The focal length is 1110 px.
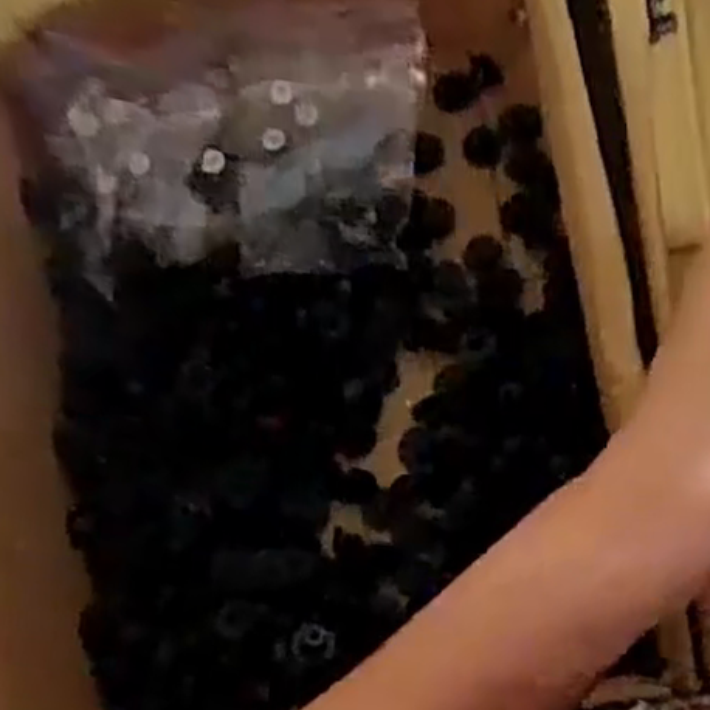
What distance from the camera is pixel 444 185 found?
0.515 m

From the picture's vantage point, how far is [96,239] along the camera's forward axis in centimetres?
53.3

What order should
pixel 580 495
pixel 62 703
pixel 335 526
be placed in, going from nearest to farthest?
pixel 580 495
pixel 62 703
pixel 335 526

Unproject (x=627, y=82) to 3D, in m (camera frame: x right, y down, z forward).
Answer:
(0.093, -0.091, 0.390)

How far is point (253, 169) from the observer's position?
51.5 centimetres

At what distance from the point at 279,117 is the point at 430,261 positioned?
91 mm

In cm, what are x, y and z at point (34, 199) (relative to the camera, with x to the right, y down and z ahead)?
(-14.0, -6.6, 52.3)

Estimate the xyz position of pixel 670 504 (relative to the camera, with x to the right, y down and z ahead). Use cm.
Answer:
(7.9, 3.7, 27.0)

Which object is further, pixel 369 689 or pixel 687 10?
pixel 687 10

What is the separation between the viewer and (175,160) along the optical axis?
0.521m

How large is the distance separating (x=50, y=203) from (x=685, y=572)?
357 millimetres

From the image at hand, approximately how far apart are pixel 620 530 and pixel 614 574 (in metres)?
0.011

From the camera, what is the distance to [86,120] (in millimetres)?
523

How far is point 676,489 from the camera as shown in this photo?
0.270m

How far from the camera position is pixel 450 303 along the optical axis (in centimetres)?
50.6

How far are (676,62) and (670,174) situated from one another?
4.8 centimetres

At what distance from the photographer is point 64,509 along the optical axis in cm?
48.2

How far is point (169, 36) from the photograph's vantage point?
1.674 feet

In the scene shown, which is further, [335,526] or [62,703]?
[335,526]

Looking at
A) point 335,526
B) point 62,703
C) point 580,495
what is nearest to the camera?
point 580,495

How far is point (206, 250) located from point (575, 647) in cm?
29.2

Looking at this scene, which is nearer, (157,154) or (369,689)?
(369,689)

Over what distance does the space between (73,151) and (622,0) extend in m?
0.255
